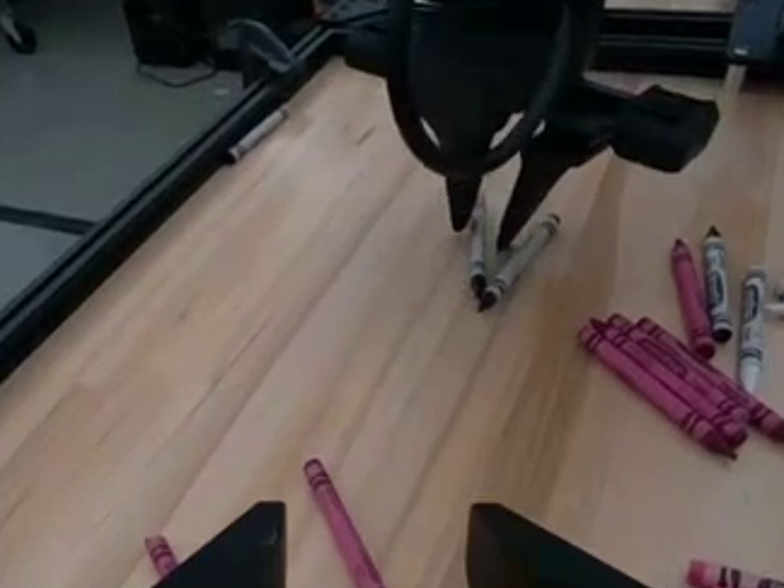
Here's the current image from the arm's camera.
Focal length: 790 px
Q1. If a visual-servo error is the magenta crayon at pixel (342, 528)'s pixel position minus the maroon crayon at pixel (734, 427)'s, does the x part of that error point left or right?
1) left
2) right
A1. 1

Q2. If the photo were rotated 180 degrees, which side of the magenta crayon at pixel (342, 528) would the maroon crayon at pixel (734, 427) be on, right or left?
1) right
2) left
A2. 2

